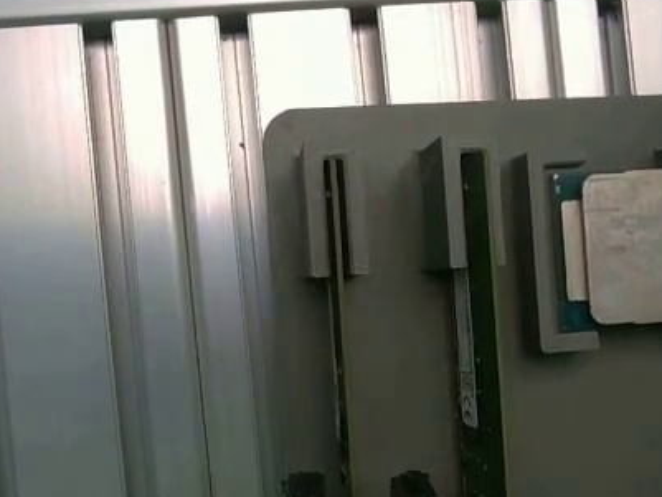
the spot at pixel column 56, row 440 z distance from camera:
18.4 cm.
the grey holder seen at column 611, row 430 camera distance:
19.6 cm.
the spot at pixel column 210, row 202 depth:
19.4 cm.
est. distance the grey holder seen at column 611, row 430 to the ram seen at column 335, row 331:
9.1 cm.
